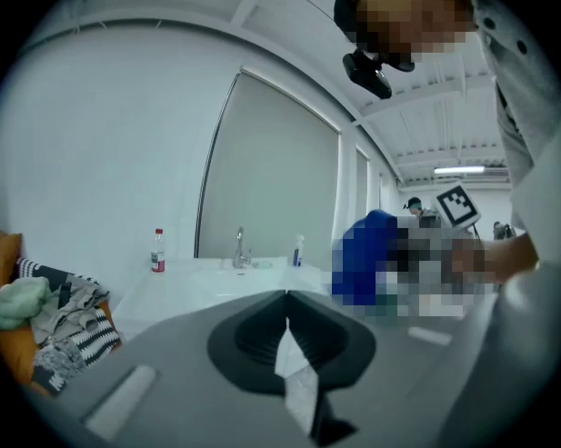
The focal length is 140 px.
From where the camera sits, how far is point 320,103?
1320 mm

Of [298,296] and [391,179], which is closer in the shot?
[298,296]

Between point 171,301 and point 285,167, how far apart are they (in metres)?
1.261

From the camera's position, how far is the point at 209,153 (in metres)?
0.855

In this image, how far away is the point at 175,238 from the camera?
67.2 centimetres

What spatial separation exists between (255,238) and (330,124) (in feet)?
5.972

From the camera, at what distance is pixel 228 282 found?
0.584 meters

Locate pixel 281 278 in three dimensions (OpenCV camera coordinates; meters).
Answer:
(0.005, 0.300, 0.723)

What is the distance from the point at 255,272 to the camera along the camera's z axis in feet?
2.538

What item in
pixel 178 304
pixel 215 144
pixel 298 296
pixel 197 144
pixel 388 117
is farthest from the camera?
pixel 388 117

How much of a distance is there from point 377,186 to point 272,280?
2.809 metres

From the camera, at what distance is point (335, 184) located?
1.703 m

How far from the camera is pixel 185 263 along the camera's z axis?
0.654 meters

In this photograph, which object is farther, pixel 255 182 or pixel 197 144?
pixel 255 182

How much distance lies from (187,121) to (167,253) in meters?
0.814

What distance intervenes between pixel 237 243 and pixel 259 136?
923mm

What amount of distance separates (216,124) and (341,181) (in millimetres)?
1570

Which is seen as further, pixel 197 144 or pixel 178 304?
pixel 197 144

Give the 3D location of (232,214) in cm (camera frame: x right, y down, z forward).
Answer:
(-36.5, -7.6, 100.8)

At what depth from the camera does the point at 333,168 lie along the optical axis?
1.656 metres

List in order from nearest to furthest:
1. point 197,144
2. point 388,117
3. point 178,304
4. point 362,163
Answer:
point 178,304, point 197,144, point 388,117, point 362,163

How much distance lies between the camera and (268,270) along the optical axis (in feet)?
2.734

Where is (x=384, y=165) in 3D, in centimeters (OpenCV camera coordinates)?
(230.9, -129.8, 248.5)
